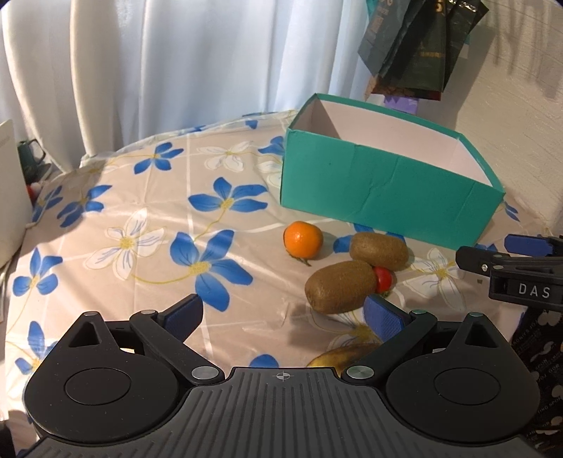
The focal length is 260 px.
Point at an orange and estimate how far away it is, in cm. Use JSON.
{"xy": [302, 237], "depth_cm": 26.5}
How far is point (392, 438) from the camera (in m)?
0.036
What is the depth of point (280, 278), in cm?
26.6
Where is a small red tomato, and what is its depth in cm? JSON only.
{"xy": [384, 276], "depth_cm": 25.4}
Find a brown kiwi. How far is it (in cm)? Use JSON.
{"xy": [382, 250], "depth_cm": 26.0}
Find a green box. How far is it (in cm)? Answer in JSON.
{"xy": [360, 162], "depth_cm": 27.3}
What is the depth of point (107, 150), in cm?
46.4
